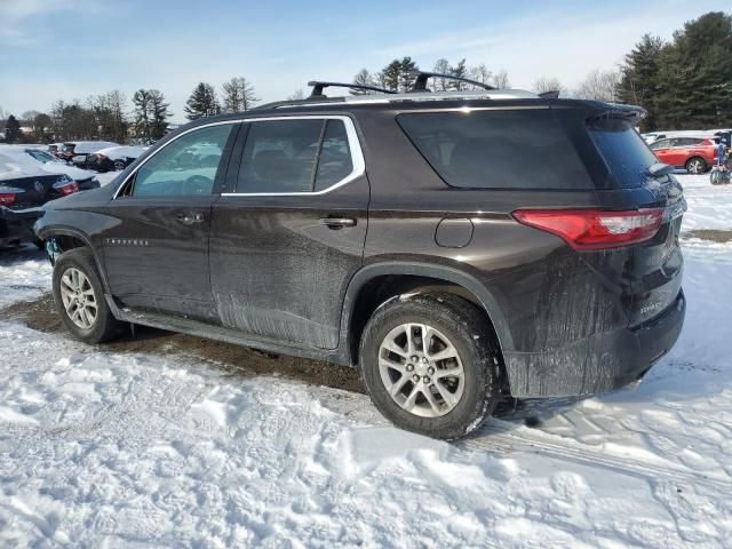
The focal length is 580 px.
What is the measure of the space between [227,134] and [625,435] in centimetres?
305

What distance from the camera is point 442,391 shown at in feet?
10.0

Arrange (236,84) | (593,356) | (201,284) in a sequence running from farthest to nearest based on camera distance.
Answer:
(236,84) → (201,284) → (593,356)

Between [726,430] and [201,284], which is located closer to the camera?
[726,430]

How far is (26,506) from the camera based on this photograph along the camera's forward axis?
261 centimetres

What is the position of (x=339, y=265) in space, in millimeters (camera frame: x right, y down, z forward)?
(-151, -48, 3236)

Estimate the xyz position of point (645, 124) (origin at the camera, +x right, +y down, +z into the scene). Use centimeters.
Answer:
(2330, -1253, 4816)

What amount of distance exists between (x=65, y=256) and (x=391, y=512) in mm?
3549

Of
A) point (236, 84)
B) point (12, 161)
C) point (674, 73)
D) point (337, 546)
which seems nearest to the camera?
point (337, 546)

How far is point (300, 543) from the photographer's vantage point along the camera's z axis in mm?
2357

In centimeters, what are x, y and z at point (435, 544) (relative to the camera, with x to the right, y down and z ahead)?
(28, 110, 234)

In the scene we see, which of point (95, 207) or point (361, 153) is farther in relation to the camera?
point (95, 207)

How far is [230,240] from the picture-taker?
366 cm

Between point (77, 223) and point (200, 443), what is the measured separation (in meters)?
2.39

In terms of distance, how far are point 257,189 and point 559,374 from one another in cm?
208

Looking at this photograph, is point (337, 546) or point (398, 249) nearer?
point (337, 546)

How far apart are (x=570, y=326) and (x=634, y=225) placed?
21.6 inches

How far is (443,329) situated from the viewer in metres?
2.95

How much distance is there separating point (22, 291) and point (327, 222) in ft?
16.4

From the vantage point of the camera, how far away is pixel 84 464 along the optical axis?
2.93 m

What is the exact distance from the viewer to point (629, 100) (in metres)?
47.6

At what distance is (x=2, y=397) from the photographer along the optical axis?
3.70m

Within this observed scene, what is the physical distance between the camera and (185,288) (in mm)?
3980
